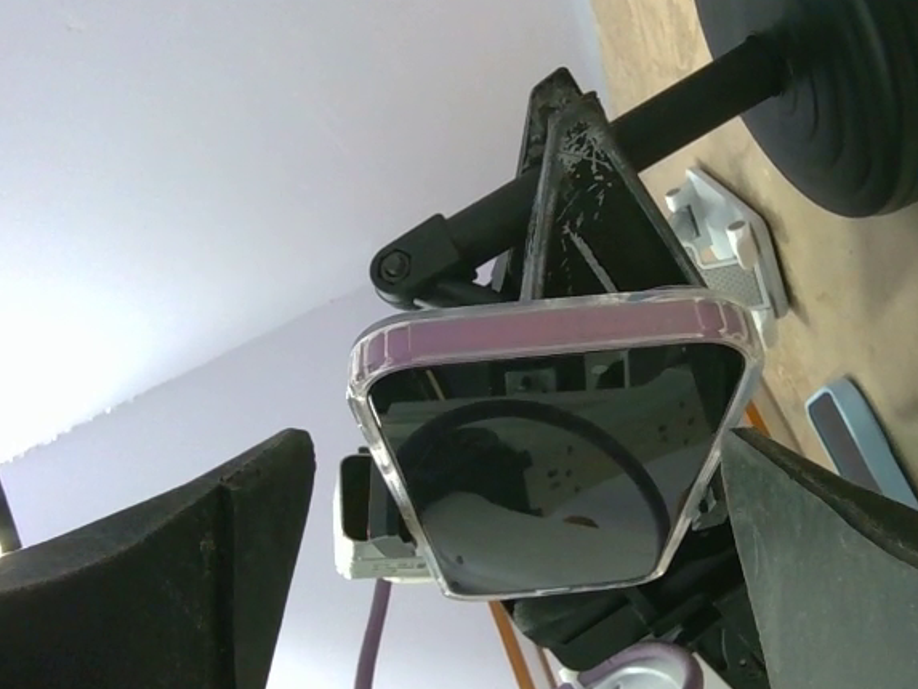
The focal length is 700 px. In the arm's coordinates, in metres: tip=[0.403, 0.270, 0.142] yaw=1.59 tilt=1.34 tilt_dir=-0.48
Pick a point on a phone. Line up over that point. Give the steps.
Phone: at (555, 457)
Going straight down, the gripper lands at: (518, 442)
Offset right in the picture: about 0.005 m
Offset up in the picture: about 0.005 m (measured in the arm's xy plane; from this camera angle, the point appears below the landing spot)
Picture right, in the arm's axes = (cos(yaw), sin(yaw)) = (cos(1.59), sin(1.59)) = (-0.019, 1.000)
Picture up, in the arm's axes = (-sin(yaw), cos(yaw)) = (-1.000, -0.019)
Move = offset right * picture right + offset up * picture up = 0.005 * (-0.019, 1.000) + 0.005 * (-1.000, -0.019) = (-0.005, 0.005) m
Goal = tip + move = (0.403, 0.270) + (-0.005, 0.005) = (0.398, 0.275) m
Length of the move = sqrt((-0.005)^2 + 0.005^2) = 0.007 m
Already lined up (within 0.02 m)? 0.007 < 0.02, so yes
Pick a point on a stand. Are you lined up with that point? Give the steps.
Stand: at (859, 88)
Going straight down, the gripper lands at: (518, 442)
Offset right in the picture: about -0.028 m (measured in the arm's xy plane; from this camera angle, the point appears right of the landing spot)
Offset up in the picture: about -0.051 m (measured in the arm's xy plane; from this camera angle, the point appears above the landing spot)
Picture right, in the arm's axes = (cos(yaw), sin(yaw)) = (cos(1.59), sin(1.59)) = (-0.019, 1.000)
Picture up, in the arm's axes = (-sin(yaw), cos(yaw)) = (-1.000, -0.019)
Move = offset right * picture right + offset up * picture up = -0.028 * (-0.019, 1.000) + (-0.051) * (-1.000, -0.019) = (0.052, -0.027) m
Goal = tip + move = (0.403, 0.270) + (0.052, -0.027) = (0.455, 0.243) m
Length of the move = sqrt(0.052^2 + (-0.027)^2) = 0.059 m
Lined up (within 0.02 m)? 0.059 >= 0.02, so no
